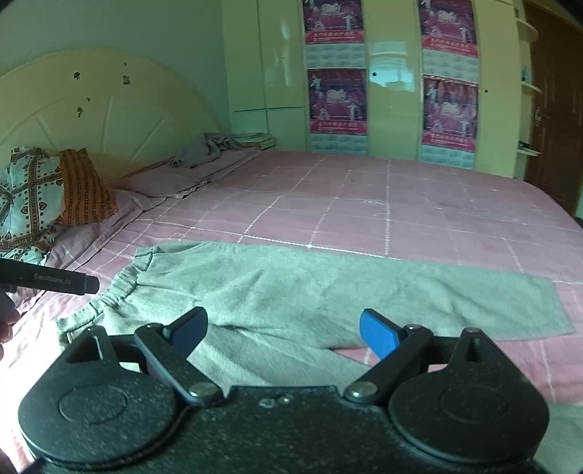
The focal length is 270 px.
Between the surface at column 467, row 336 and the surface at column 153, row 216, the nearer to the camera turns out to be the surface at column 467, row 336.
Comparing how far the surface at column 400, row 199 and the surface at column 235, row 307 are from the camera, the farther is the surface at column 400, row 199.
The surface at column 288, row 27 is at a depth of 1350 mm.
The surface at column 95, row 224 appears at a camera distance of 660 mm.
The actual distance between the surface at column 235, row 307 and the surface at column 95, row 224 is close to 598 mm.
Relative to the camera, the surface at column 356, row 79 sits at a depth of 1440 mm.
